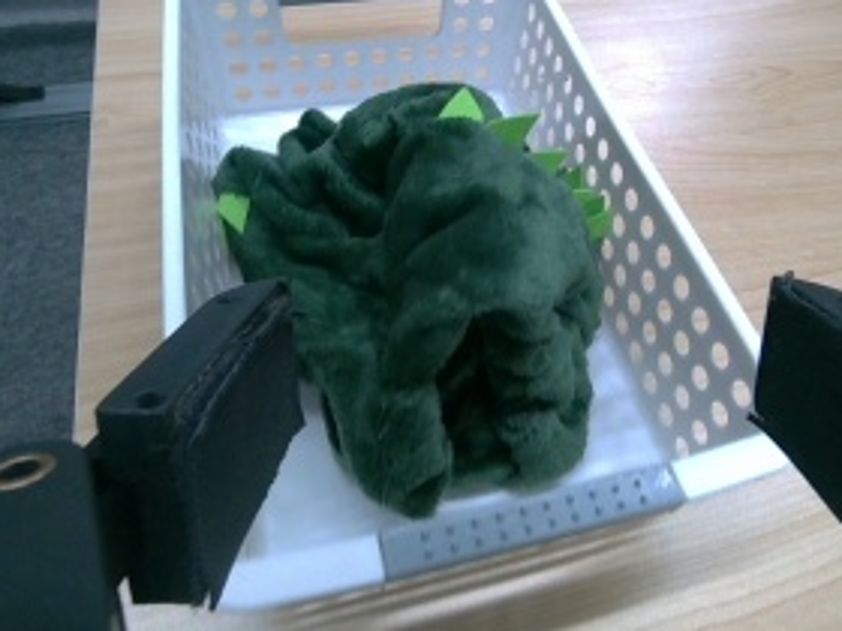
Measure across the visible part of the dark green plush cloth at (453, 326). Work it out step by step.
Actual size ≈ 15.4 cm
Edges: (348, 115), (531, 481)
Apparent size = √((531 - 348)² + (481 - 115)²) = 409 px
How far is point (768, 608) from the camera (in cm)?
22.9
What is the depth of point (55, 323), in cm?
91.8
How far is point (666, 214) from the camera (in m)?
0.23
